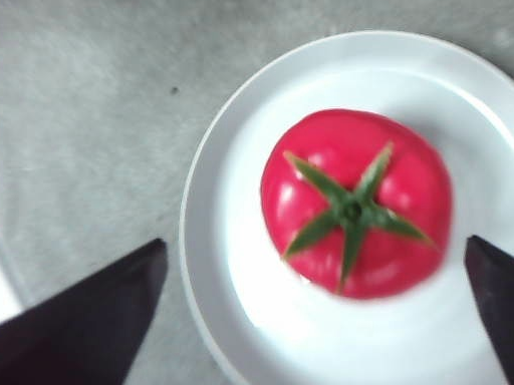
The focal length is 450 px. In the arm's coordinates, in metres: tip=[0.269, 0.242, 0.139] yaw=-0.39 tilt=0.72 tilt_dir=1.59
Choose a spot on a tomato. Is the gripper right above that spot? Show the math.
Tomato: pixel (356, 203)
Going straight down, the gripper lands at: (356, 257)
Offset right in the image: about 0.001 m
Offset up in the image: about 0.020 m
Image right, in the arm's axes = (cos(yaw), sin(yaw)) = (cos(-0.39), sin(-0.39)) = (0.925, -0.380)
Image up, in the arm's axes = (-sin(yaw), cos(yaw)) = (0.380, 0.925)
Move = offset right * image right + offset up * image up = 0.001 * (0.925, -0.380) + 0.020 * (0.380, 0.925) = (0.009, 0.018) m
New position = tip + move = (0.269, 0.242) + (0.009, 0.018) = (0.278, 0.260) m
Distance to move = sqrt(0.009^2 + 0.018^2) = 0.02012 m
Lined up (within 0.02 m)? 0.02012 >= 0.02, so no
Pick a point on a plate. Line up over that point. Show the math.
Plate: pixel (509, 144)
Going straight down, the gripper lands at: (356, 257)
Offset right in the image: about 0.059 m
Offset up in the image: about 0.053 m
Image right, in the arm's axes = (cos(yaw), sin(yaw)) = (cos(-0.39), sin(-0.39)) = (0.925, -0.380)
Image up, in the arm's axes = (-sin(yaw), cos(yaw)) = (0.380, 0.925)
Move = offset right * image right + offset up * image up = 0.059 * (0.925, -0.380) + 0.053 * (0.380, 0.925) = (0.075, 0.027) m
New position = tip + move = (0.269, 0.242) + (0.075, 0.027) = (0.344, 0.269) m
Distance to move = sqrt(0.075^2 + 0.027^2) = 0.080 m
Lined up to begin with (within 0.02 m)? 0.080 >= 0.02, so no
